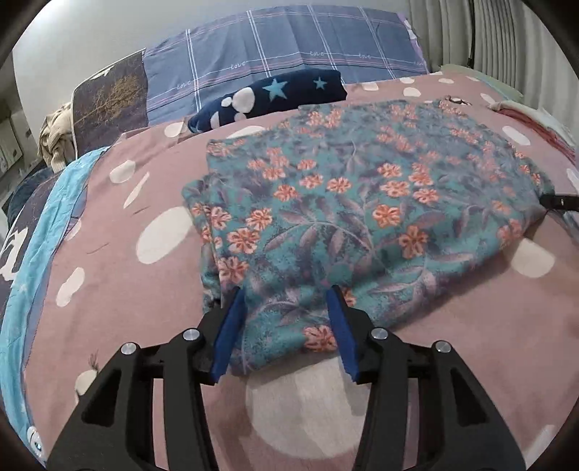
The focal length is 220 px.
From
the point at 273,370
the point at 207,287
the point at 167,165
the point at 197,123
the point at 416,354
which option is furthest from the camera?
the point at 197,123

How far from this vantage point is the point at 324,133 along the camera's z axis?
0.760 ft

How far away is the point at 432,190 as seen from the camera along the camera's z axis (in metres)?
0.142

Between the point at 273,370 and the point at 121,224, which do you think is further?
the point at 121,224

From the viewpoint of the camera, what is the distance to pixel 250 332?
0.104 metres

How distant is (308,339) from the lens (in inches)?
3.90

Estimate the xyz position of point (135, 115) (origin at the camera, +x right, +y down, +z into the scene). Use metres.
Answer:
(-0.662, -0.524, 0.699)

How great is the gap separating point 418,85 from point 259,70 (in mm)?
642

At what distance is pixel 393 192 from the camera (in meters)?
0.146

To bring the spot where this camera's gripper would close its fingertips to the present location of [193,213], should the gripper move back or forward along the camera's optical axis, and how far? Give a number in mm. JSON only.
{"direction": "forward", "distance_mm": 52}

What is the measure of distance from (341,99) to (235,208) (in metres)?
0.378

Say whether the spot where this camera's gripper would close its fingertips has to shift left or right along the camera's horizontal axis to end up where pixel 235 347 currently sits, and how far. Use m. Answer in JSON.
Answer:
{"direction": "left", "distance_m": 0.025}

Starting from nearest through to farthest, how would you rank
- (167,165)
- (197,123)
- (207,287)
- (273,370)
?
1. (273,370)
2. (207,287)
3. (167,165)
4. (197,123)

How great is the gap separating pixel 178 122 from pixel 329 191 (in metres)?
0.576

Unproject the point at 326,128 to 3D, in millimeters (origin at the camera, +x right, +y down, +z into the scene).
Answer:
(47, -127, 241)

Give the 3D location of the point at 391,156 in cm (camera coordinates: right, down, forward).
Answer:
(9.8, -7.4, 18.2)

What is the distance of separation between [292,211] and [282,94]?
363mm

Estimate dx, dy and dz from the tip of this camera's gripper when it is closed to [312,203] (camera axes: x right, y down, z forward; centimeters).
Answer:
(1.8, -5.8, 2.5)

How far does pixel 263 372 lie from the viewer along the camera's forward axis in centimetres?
9.8

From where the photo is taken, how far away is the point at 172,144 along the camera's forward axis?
46.7 centimetres

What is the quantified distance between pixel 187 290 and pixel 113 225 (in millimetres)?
220

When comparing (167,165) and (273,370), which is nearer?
(273,370)

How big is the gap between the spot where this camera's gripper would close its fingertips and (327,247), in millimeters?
37

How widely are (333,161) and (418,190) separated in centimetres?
7.9

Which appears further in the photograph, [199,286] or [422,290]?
[199,286]

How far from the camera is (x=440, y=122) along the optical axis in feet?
0.813

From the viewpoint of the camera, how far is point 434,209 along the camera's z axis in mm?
129
